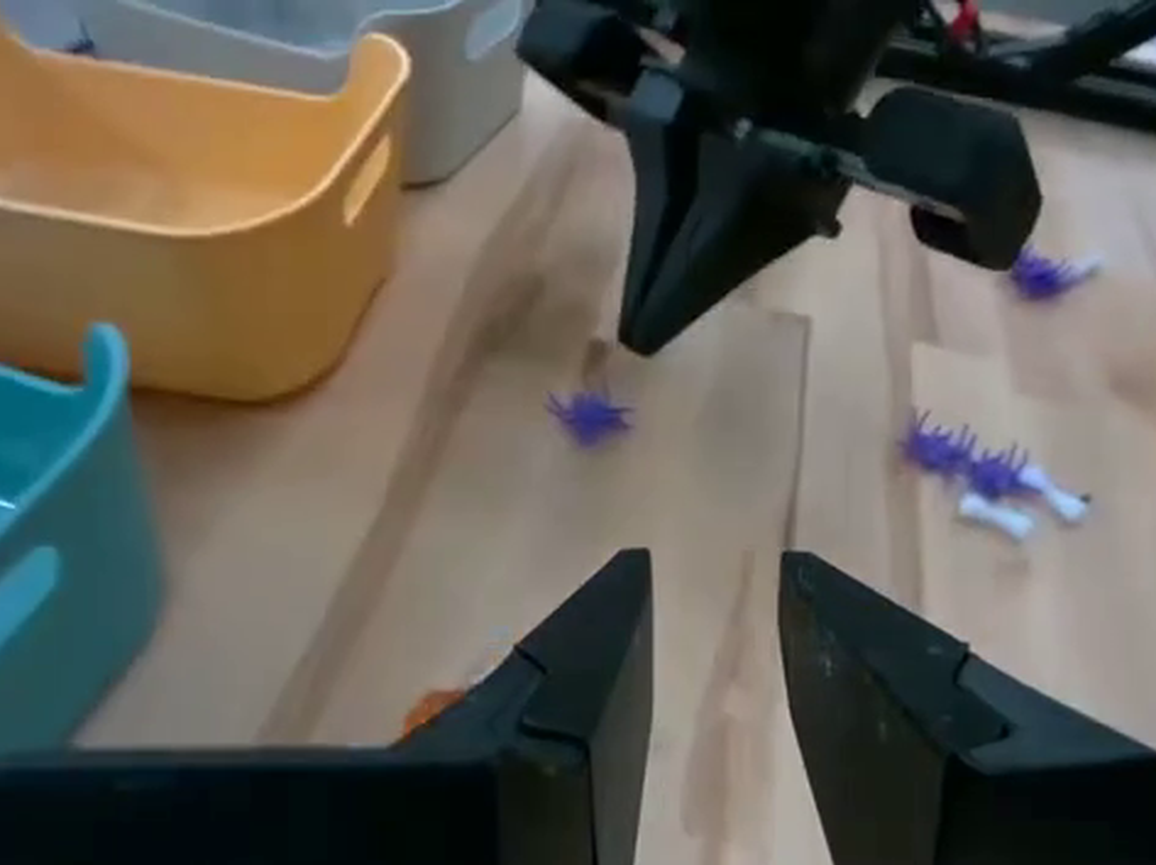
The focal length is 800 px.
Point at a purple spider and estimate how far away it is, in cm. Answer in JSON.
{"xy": [587, 416], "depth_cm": 28.6}
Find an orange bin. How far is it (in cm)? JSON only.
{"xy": [160, 204], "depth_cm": 33.0}
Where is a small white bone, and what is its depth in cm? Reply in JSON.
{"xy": [978, 511], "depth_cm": 27.7}
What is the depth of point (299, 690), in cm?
20.8
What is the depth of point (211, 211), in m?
0.331
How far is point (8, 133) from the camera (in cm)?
32.3
